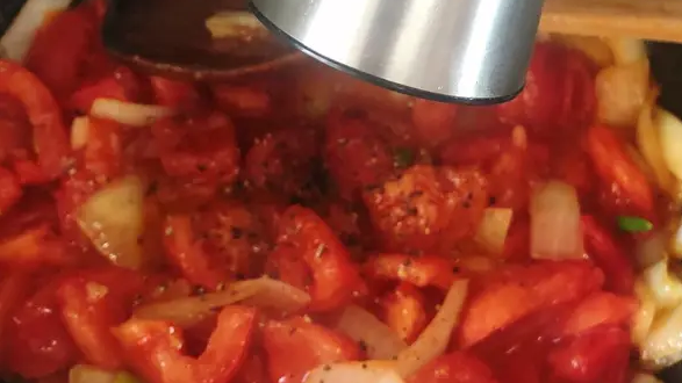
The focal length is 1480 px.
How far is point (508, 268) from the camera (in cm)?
41.4
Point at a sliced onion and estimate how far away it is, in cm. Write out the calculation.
Pixel: (227, 296)
Opposite edges: (134, 312), (303, 291)
Apparent span = sqrt((303 - 134)^2 + (312 - 291)^2) = 170 px
True span ≈ 4.6 cm
Distance = focal length * true span / apparent span = 1480 * 4.6 / 170 = 40.0 cm
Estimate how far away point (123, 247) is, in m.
0.411
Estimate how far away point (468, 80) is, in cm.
34.2
